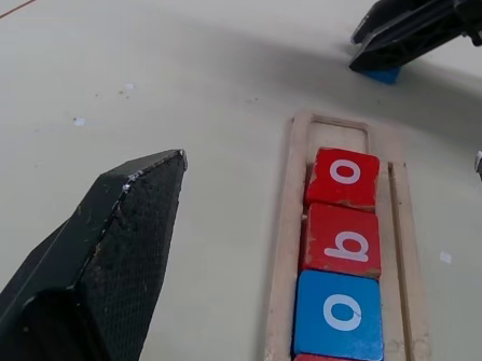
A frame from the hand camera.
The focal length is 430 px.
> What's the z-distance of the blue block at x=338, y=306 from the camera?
15.7 centimetres
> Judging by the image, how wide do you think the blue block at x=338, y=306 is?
3.1 centimetres
